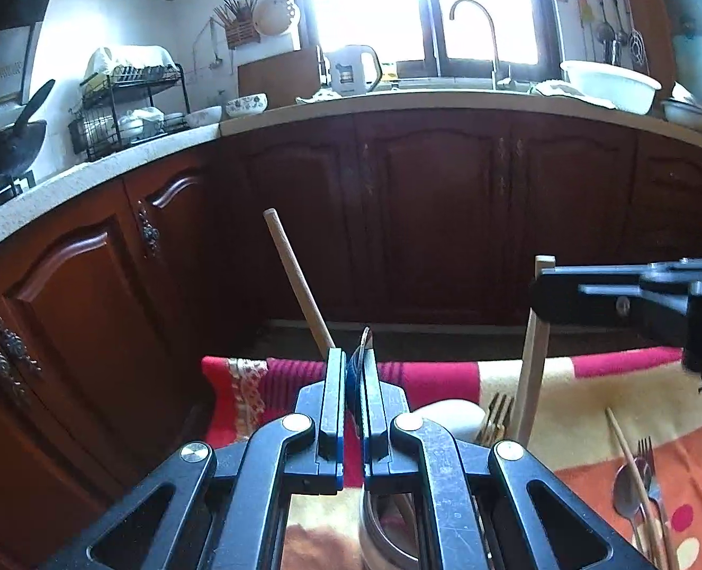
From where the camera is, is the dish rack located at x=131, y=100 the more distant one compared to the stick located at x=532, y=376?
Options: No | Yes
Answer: Yes
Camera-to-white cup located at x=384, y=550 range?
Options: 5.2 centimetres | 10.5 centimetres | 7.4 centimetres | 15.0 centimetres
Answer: 10.5 centimetres
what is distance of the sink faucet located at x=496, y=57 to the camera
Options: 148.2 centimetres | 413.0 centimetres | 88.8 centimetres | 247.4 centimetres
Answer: 88.8 centimetres
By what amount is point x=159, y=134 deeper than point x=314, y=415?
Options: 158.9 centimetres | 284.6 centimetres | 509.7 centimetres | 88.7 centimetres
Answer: 88.7 centimetres
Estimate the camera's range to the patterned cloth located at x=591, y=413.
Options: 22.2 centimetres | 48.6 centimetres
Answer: 22.2 centimetres
